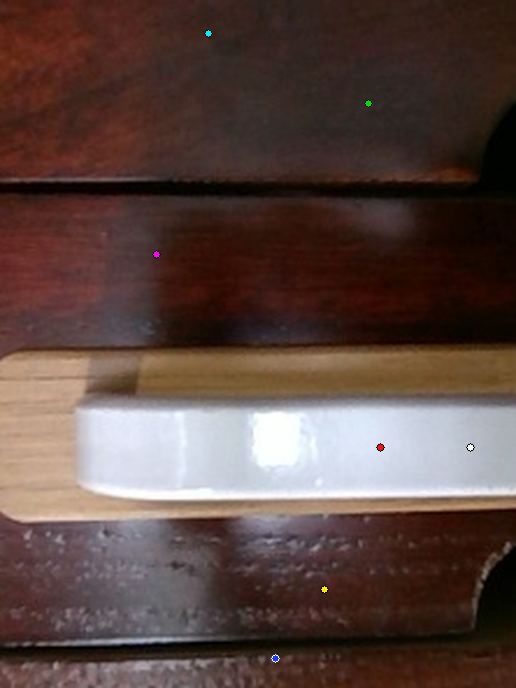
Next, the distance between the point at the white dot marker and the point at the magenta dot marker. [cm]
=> 6.2
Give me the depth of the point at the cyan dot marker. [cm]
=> 15.5
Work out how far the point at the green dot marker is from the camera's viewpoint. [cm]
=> 15.7
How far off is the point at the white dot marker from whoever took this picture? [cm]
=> 12.9
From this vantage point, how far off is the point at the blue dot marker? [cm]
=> 15.9
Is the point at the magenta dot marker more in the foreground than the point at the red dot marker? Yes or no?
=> No
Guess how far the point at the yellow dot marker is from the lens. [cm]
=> 16.0
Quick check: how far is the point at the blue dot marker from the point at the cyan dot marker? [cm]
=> 11.0
